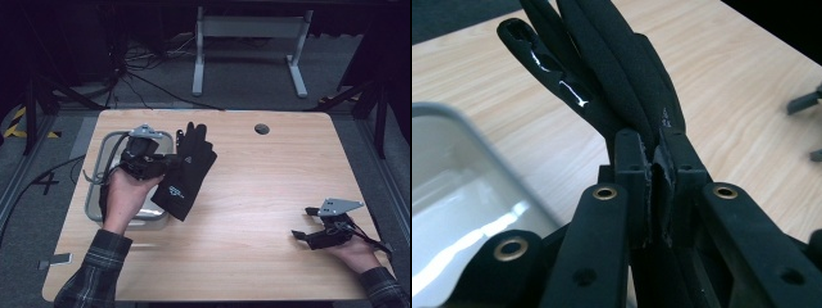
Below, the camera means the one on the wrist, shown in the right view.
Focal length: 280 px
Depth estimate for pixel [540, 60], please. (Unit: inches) 4.4 in.
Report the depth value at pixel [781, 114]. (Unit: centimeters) 39.9 cm.
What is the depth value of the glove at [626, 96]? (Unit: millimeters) 113 mm.
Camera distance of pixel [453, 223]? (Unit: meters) 0.254 m.
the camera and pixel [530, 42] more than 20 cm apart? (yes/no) No.
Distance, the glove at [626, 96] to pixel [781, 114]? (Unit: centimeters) 37.4 cm.
